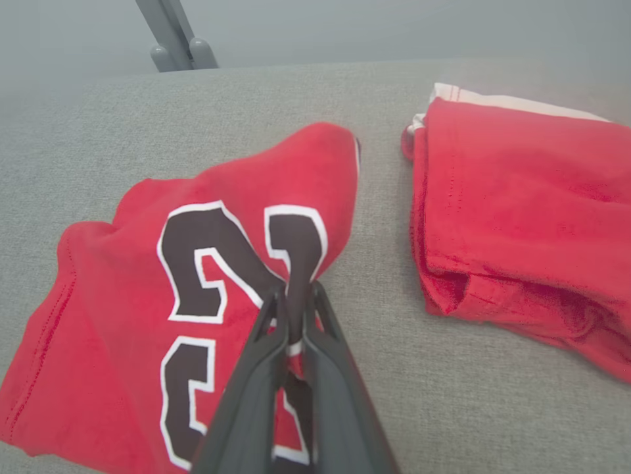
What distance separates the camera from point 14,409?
0.161 m

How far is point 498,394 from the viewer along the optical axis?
166 millimetres

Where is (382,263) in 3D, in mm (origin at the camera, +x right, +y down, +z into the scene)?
(40, 16, 201)

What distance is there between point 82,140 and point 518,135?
13.89 inches

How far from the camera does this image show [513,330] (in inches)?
6.86

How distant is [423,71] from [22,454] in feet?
1.328

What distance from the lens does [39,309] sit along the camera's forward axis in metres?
0.184

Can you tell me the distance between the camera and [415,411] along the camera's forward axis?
0.165 meters

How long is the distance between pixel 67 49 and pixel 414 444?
33.03 inches

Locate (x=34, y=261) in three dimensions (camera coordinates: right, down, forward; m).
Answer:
(-0.209, 0.018, 0.224)

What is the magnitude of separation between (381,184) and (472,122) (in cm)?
6.6

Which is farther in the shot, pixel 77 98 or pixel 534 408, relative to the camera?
pixel 77 98

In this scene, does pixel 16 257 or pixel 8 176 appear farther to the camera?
pixel 8 176

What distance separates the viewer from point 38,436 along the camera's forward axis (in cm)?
15.7

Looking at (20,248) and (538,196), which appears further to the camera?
(20,248)

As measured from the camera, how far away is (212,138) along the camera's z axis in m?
0.270

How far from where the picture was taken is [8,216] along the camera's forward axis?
9.83 inches
